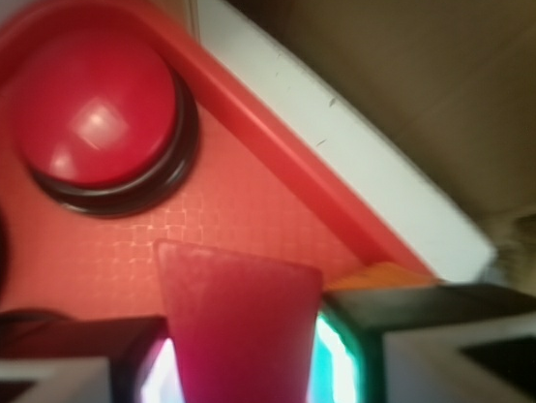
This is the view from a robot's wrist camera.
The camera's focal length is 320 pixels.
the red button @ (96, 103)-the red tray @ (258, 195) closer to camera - The red button
